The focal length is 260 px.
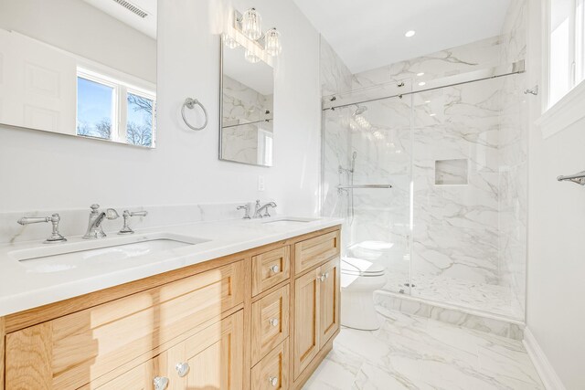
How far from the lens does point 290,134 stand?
86.4 inches

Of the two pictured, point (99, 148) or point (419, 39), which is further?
point (419, 39)

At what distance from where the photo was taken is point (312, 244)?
54.9 inches

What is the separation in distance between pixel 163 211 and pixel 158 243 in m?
0.21

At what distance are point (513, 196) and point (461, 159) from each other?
0.82 m

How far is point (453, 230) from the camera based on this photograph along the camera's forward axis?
2977 mm

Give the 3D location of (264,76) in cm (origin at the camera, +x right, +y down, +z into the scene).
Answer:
(-20, -87, 189)

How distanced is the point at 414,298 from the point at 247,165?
1909 millimetres

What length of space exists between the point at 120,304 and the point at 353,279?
1.78 meters

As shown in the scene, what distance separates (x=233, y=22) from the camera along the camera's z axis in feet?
5.28

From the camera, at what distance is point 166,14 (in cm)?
123

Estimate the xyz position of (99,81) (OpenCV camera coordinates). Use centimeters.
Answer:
(-76, -44, 101)

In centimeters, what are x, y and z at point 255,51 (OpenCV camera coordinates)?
(-26, -101, 181)

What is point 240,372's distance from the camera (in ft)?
3.02

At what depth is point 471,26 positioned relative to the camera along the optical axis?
260 centimetres

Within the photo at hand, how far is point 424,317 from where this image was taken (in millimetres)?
2240

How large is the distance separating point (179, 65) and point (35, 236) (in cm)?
95

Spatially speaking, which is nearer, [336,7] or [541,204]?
[541,204]

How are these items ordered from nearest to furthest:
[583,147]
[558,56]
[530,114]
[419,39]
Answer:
[583,147]
[558,56]
[530,114]
[419,39]

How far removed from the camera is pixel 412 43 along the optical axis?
287cm

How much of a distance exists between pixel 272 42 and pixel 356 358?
7.34 ft

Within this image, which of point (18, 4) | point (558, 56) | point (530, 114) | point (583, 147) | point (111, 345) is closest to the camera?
point (111, 345)
